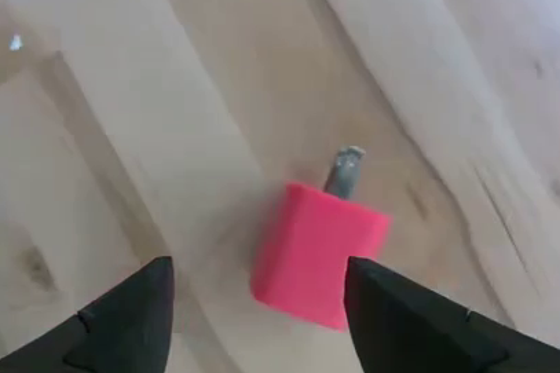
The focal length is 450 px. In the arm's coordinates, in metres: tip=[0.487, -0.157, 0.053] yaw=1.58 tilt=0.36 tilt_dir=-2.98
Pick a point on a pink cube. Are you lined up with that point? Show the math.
Pink cube: at (318, 253)
Where the gripper would land: (265, 257)
Error right in the image ≈ 0.017 m
Error up in the image ≈ 0.002 m
Image right, in the arm's axes = (cos(yaw), sin(yaw)) = (cos(1.58), sin(1.58)) = (-0.009, 1.000)
Image up, in the arm's axes = (-sin(yaw), cos(yaw)) = (-1.000, -0.009)
Move = error right × image right + error up × image up = 0.017 × (-0.009, 1.000) + 0.002 × (-1.000, -0.009) = (-0.002, 0.017) m
New position = tip + move = (0.487, -0.157) + (-0.002, 0.017) = (0.485, -0.140) m
Distance to move = √((-0.002)² + 0.017²) = 0.017 m
Lined up (within 0.02 m)? 0.017 < 0.02, so yes
